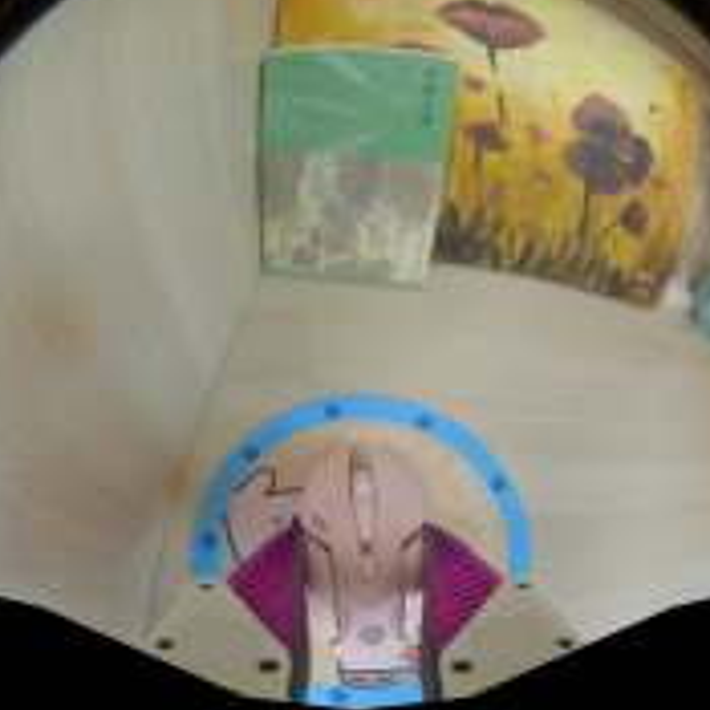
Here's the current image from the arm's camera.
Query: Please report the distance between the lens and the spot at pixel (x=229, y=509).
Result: About 20.5 cm
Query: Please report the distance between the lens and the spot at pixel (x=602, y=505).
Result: About 19.9 cm
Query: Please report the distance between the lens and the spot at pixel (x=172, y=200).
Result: About 17.8 cm
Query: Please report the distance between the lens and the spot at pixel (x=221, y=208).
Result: About 24.4 cm
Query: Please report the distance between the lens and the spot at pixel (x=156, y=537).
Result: About 17.9 cm
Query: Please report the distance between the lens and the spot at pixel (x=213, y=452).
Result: About 23.2 cm
